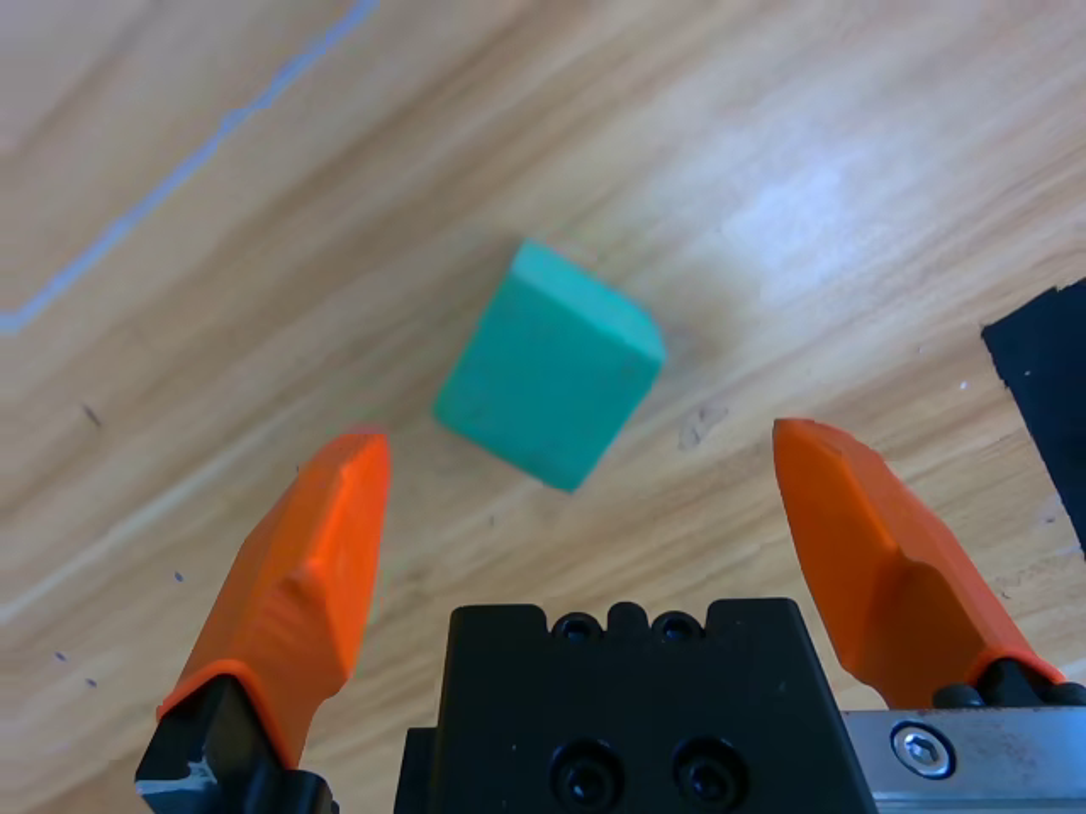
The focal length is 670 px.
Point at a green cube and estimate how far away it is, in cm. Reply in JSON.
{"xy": [550, 365], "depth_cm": 14.7}
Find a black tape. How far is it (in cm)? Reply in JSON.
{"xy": [1042, 389], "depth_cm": 18.3}
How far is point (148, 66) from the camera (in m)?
0.16
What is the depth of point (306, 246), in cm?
18.0
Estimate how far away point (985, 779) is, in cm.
6.4
